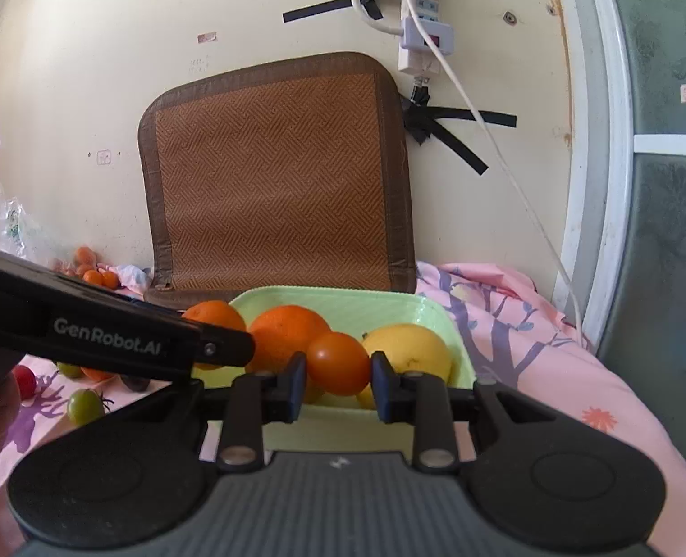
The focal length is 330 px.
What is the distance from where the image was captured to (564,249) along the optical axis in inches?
17.43

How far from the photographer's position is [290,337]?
19.1 centimetres

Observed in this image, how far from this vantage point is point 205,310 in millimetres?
167

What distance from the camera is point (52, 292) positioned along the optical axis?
0.059 m

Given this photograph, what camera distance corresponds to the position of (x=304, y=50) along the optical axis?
1.266 feet

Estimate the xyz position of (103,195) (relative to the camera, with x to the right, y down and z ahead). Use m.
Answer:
(-0.410, -0.144, 0.459)

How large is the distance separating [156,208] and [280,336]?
1.272 ft

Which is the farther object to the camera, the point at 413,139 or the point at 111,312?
the point at 413,139

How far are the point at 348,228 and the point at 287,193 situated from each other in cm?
9.2

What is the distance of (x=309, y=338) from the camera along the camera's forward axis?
0.193 metres

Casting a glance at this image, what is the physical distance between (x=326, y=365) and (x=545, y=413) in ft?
0.280

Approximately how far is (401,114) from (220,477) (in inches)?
17.23

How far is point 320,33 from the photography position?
377mm

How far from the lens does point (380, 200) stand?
419mm

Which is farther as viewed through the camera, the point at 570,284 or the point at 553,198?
the point at 553,198

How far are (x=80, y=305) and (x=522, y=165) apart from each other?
50.9 cm

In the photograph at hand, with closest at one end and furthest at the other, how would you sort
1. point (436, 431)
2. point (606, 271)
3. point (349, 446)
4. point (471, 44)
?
point (436, 431), point (349, 446), point (606, 271), point (471, 44)

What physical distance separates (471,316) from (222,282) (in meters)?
0.328

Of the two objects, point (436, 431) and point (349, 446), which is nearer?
point (436, 431)

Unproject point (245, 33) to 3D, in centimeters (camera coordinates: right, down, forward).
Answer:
(-13.9, -35.7, 37.9)

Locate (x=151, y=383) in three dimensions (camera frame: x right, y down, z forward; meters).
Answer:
(-0.150, 0.083, 0.225)

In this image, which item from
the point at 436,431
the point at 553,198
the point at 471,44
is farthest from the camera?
the point at 553,198

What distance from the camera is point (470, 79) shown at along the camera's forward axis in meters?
0.387
